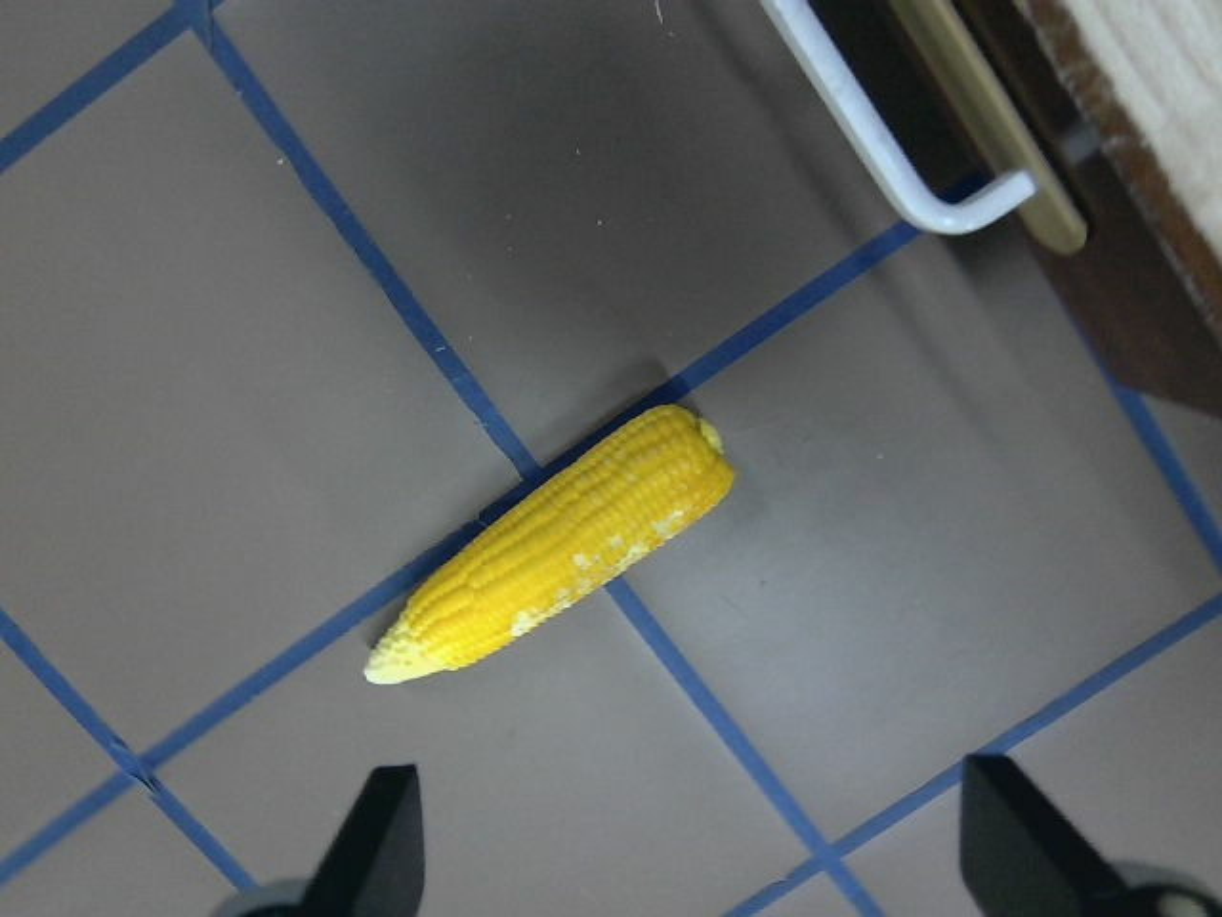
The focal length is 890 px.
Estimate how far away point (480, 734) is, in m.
0.42
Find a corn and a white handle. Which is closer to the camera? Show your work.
Corn: pixel (655, 476), depth ≈ 35.1 cm
White handle: pixel (940, 220), depth ≈ 23.9 cm
Depths: 23.9 < 35.1
Closer: white handle
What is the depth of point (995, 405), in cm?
40.0
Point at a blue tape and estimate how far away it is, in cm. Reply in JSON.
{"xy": [159, 29], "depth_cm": 35.6}
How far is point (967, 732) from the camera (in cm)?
43.1
